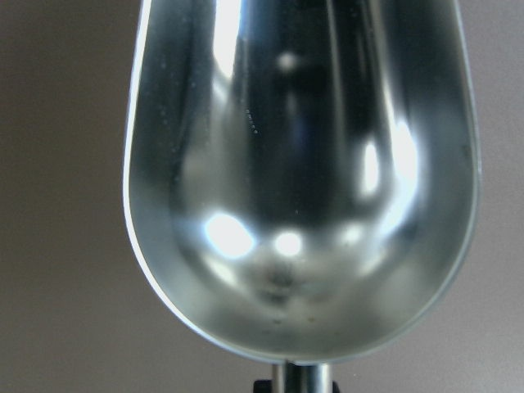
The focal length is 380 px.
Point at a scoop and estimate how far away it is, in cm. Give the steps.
Position in the image: (303, 172)
Opposite edges: (124, 196), (477, 196)
Span in pixels = 477 - 124 = 353 px
Actual span ≈ 9.6 cm
Distance from the camera = focal length · actual span / span in pixels = 380 · 9.6 / 353 = 10.3 cm
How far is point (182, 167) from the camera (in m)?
0.104
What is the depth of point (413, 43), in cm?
10.2
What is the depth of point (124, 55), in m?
0.165
